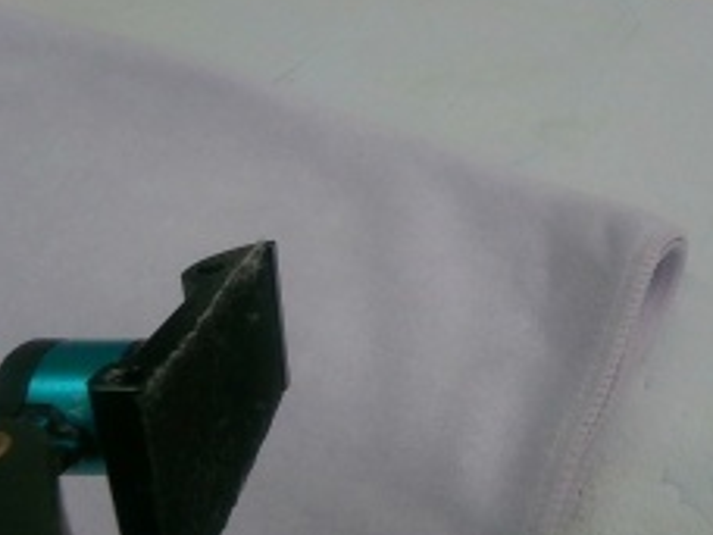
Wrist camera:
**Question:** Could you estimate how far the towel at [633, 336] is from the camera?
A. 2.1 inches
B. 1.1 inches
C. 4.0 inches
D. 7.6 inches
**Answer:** D

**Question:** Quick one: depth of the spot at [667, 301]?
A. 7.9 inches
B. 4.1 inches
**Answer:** A

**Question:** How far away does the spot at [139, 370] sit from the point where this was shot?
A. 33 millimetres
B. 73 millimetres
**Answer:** B

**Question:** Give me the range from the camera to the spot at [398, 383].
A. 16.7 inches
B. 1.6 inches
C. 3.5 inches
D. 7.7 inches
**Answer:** D

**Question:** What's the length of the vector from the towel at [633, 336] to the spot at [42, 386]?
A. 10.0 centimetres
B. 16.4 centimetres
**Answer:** B

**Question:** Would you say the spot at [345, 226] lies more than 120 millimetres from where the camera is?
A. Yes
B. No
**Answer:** A

